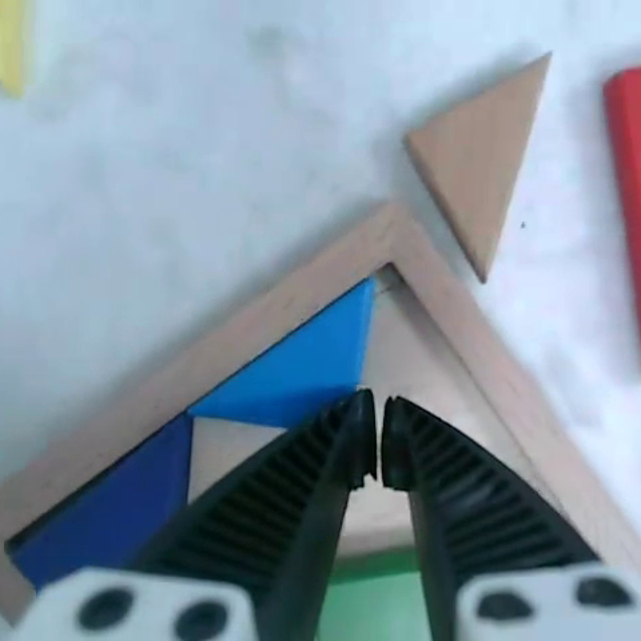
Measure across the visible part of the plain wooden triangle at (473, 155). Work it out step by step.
True span ~ 2.4 cm
Opposite edges: (405, 136), (519, 169)
Span in the image = sqrt((519 - 405)**2 + (169 - 136)**2) = 119 px
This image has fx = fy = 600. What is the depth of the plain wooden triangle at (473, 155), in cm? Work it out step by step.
Distance from the camera = focal length * true span / span in the image = 600 * 2.4 / 119 = 12.1 cm
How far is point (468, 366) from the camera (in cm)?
12.8
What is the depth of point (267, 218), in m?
0.123
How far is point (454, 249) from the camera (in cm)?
12.7
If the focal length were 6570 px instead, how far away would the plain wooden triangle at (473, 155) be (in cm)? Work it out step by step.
Distance from the camera = focal length * true span / span in the image = 6570 * 2.4 / 119 = 132.5 cm
